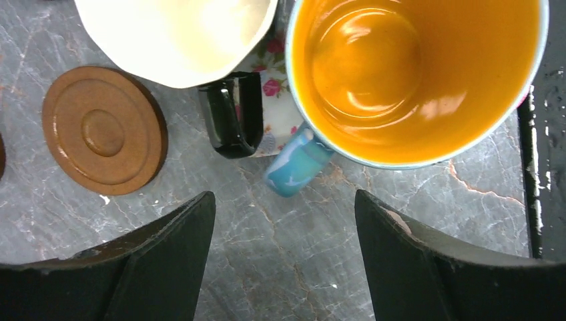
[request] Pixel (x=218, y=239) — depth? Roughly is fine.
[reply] 265 mm
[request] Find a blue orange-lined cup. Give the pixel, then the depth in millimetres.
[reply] (x=414, y=73), 192 mm
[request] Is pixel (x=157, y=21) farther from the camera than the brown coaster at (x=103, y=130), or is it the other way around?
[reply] the brown coaster at (x=103, y=130)
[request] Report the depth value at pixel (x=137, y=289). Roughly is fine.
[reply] 72 mm
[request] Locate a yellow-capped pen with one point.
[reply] I don't see a yellow-capped pen.
